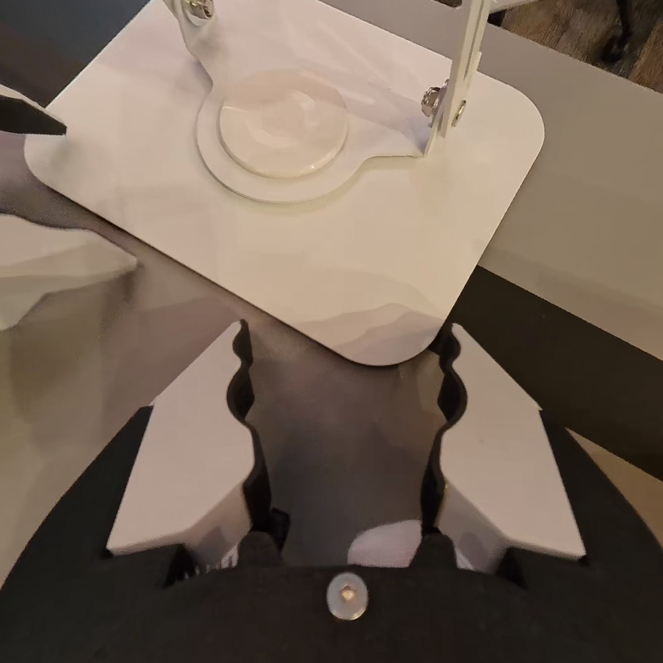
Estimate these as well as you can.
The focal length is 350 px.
Q: The spot at pixel (77,600) and the spot at pixel (505,190): which of them is farther from the lens?
A: the spot at pixel (505,190)
Q: Compute the norm of the vector from the spot at pixel (477,332) to the spot at pixel (386,468).
A: 72 mm
Q: In this picture, how far from the camera is the spot at pixel (48,295)?
A: 167 mm
Q: What is the direct line distance between the spot at pixel (77,600) and the spot at pixel (48,295)?
A: 158 mm
Q: How distant is the spot at pixel (96,144) from the spot at pixel (505,190)?
A: 203 mm
Q: Does the camera see the spot at pixel (137,341) at a greater distance than the spot at pixel (96,144)?
A: no
Q: Camera distance of the spot at pixel (477,332)?
A: 152 mm
